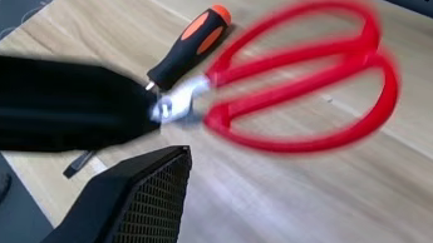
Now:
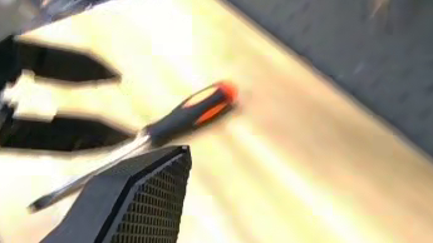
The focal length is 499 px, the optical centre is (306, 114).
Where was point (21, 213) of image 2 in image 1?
[61, 177]
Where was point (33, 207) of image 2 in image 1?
[69, 171]
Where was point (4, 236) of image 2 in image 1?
[47, 201]
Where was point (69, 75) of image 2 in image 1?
moved
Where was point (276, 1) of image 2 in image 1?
out of view
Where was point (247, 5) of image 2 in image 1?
out of view
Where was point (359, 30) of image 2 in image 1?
out of view
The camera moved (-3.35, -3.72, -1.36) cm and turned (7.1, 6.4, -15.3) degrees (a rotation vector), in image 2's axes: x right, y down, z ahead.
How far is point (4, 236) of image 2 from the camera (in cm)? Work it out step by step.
Match in image 1: (47, 201)
Lens distortion: small
Without the rotation = (47, 201) rotated by (-7.1, -6.4, 15.3) degrees = (-59, 187)
Shift in x = -59 − 4 = -63 px
Pixels from centre = -59 − 306 = -365 px
Depth = (focal length × move right − pixels from centre × move ahead) / shift = (499 × (-3.35) − (-365) × (-1.36)) / (-63) = (-1671.65 − 496.4) / (-63) = -2168.05 / (-63) = 34.4 cm
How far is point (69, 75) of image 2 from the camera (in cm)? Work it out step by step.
Match in image 1: it moved, so can't triangulate
Depth by eye ≈ 31.1 cm
